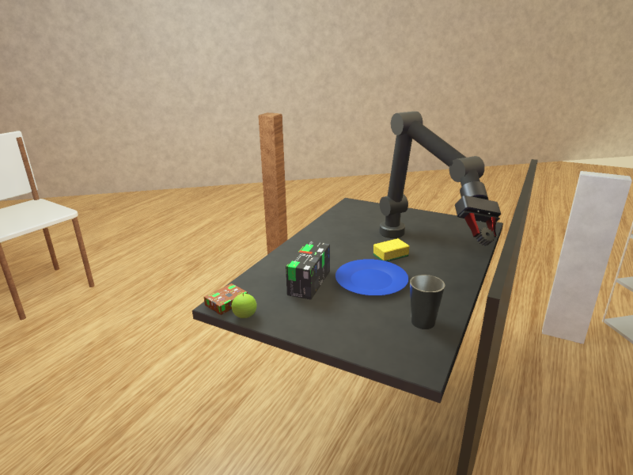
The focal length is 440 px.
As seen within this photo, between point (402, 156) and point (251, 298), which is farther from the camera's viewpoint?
point (402, 156)

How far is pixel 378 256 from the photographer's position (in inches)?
54.57

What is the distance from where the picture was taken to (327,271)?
4.222ft

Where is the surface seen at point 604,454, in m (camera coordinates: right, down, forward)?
(0.985, 0.739, 1.516)

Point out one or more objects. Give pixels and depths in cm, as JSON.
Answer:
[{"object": "gear", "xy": [485, 237], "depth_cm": 114.2}, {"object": "box", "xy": [222, 298], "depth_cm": 113.8}, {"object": "plate", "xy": [372, 277], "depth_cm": 127.4}, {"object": "cup", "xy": [425, 300], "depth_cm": 101.2}]

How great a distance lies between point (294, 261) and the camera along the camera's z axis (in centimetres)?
118.4

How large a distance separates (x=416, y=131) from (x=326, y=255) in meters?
0.462

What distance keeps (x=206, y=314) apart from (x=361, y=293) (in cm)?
40.5

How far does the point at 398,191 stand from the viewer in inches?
57.50

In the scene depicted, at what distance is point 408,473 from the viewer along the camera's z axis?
146.0cm

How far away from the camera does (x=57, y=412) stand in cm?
171.2

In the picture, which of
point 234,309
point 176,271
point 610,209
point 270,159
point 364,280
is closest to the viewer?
point 234,309

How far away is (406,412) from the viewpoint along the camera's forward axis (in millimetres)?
1691

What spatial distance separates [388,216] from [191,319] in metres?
1.256

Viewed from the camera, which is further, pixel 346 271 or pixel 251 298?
pixel 346 271

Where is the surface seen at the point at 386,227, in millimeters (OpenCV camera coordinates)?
(240, -34, 1520)

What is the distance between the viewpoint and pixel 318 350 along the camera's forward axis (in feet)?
3.253

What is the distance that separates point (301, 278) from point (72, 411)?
3.948 feet
